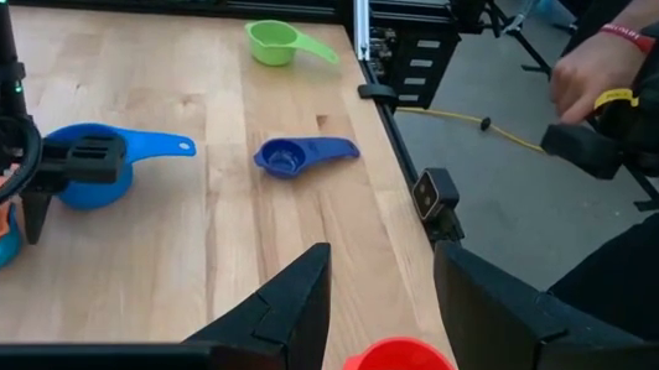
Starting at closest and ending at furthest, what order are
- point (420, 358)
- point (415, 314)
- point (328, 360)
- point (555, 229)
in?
point (420, 358) < point (328, 360) < point (415, 314) < point (555, 229)

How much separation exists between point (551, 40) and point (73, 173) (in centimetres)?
323.1

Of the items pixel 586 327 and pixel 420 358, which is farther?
pixel 420 358

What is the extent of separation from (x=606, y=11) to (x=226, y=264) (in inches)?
99.82

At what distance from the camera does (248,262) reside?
38.5cm

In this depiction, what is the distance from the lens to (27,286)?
34.3 cm

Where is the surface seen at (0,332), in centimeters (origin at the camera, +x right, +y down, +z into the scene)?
(-25.4, 11.4, 31.7)

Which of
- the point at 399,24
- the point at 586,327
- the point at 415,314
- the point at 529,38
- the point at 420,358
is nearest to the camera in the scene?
the point at 586,327

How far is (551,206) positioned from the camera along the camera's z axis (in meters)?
1.675

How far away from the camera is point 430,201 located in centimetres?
42.5

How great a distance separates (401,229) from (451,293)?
350mm

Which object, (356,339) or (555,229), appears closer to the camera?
(356,339)

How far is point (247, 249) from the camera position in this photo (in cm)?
39.4

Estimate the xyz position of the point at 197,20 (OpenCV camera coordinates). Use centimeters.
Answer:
(-21.0, -26.3, 65.6)

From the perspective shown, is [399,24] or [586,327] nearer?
[586,327]

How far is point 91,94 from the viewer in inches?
19.92

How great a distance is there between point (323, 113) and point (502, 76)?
214.4cm

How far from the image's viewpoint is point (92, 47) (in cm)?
56.8

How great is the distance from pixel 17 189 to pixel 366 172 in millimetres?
329

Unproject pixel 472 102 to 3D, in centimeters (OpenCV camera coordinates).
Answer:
(76.3, -44.2, 211.2)

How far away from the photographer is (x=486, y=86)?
2239mm

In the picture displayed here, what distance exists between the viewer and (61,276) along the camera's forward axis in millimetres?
352

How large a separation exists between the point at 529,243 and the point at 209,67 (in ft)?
4.571
